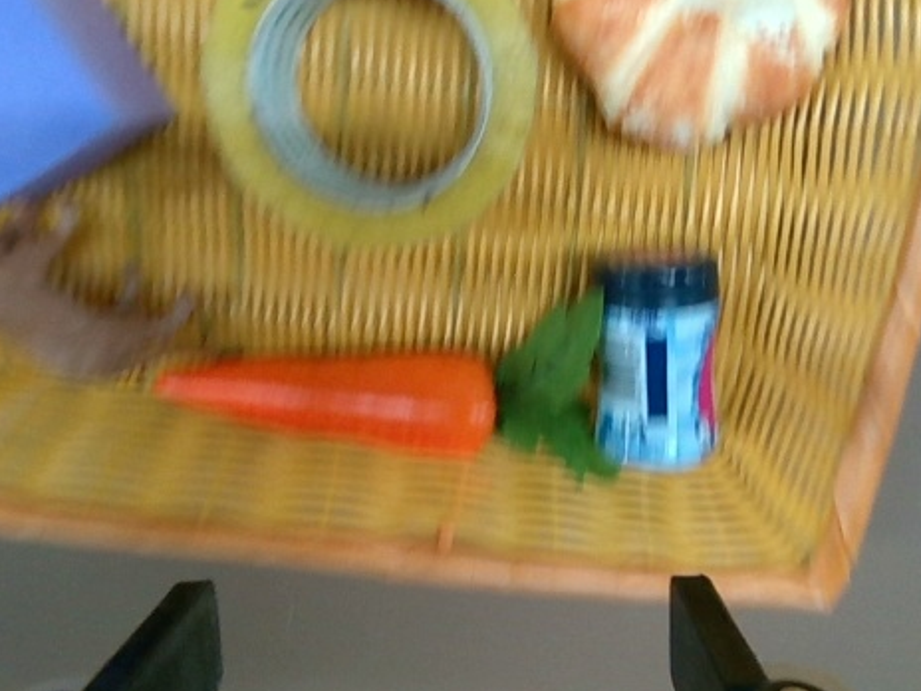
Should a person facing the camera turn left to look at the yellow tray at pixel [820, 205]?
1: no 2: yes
2
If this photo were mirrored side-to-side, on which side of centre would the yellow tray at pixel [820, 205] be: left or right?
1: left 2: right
1
